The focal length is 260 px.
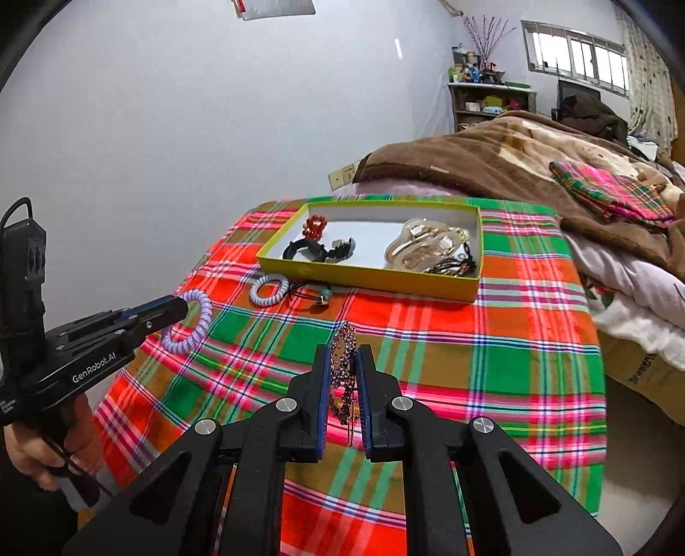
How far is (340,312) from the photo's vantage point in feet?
0.909

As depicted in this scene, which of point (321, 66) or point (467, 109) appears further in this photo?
point (467, 109)

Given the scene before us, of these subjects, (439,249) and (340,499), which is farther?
(439,249)

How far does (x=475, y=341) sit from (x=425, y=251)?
0.115 meters

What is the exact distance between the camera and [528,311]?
214 mm

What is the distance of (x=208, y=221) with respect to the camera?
0.900 meters

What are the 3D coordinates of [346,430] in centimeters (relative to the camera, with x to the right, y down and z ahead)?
(0.4, 11.2, 18.5)

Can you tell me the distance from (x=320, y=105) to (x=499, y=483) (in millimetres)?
1325

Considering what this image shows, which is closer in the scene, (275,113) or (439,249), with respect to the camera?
(439,249)

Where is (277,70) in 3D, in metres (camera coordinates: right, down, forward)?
(-0.262, -0.900, 0.793)

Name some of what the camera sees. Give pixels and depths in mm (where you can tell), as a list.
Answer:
- yellow tray [368,278]: 280 mm
- beaded clip [343,364]

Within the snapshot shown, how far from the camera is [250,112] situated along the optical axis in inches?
32.28

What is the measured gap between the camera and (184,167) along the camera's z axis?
74.2cm

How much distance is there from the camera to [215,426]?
62 mm

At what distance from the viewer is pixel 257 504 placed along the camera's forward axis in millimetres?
39

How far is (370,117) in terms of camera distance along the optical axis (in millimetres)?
1235

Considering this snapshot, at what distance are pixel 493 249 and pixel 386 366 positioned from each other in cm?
20.7

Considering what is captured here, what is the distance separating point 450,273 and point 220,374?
27.3cm
